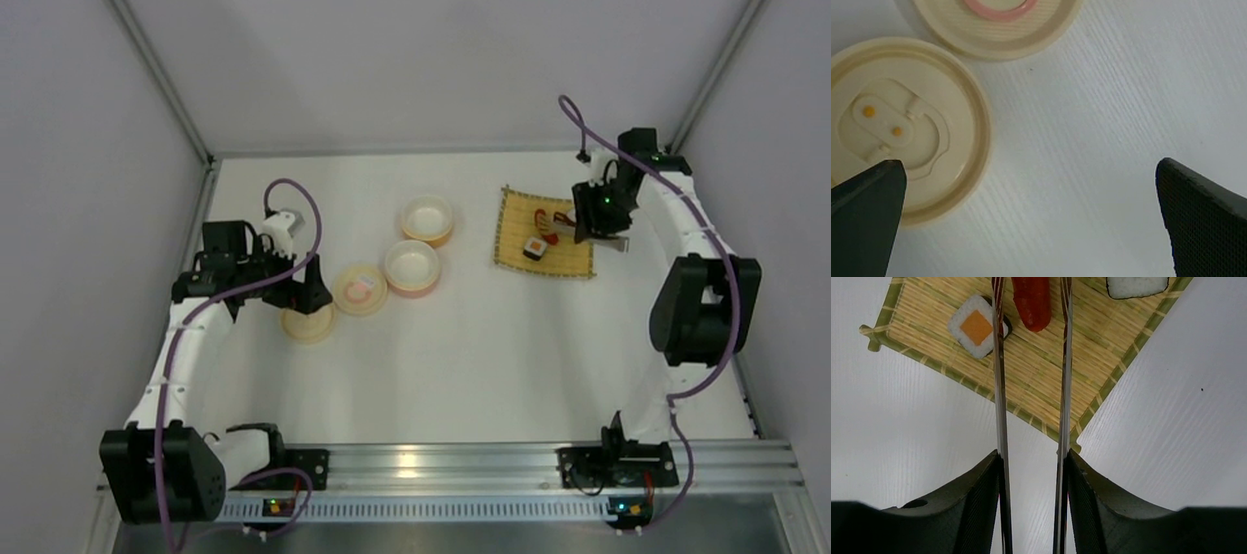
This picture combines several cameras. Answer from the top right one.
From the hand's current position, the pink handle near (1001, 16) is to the left.
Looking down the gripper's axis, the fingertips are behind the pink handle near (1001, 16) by 14 cm.
